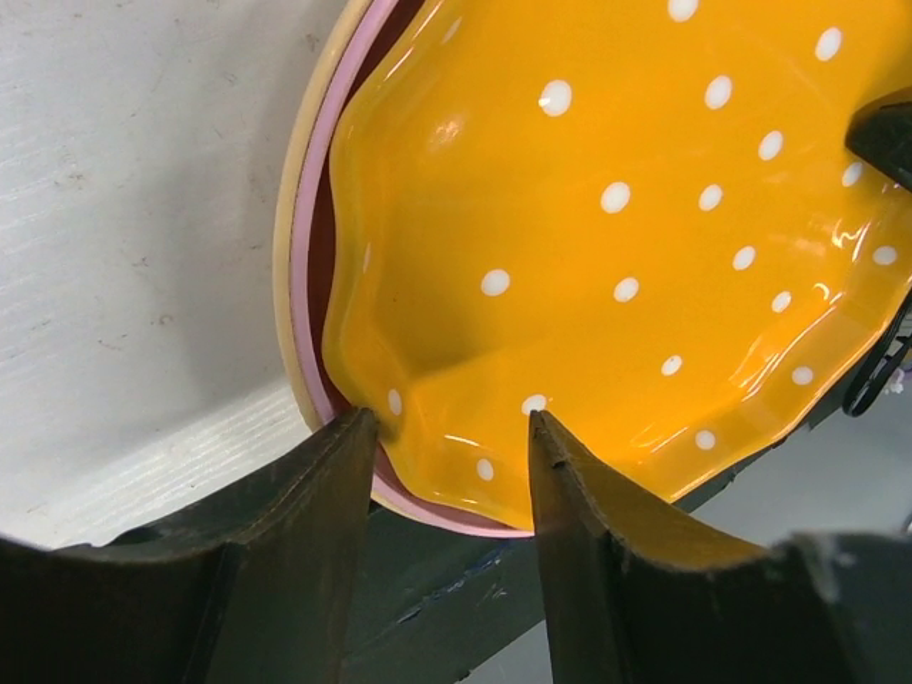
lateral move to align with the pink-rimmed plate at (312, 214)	2.6 centimeters left
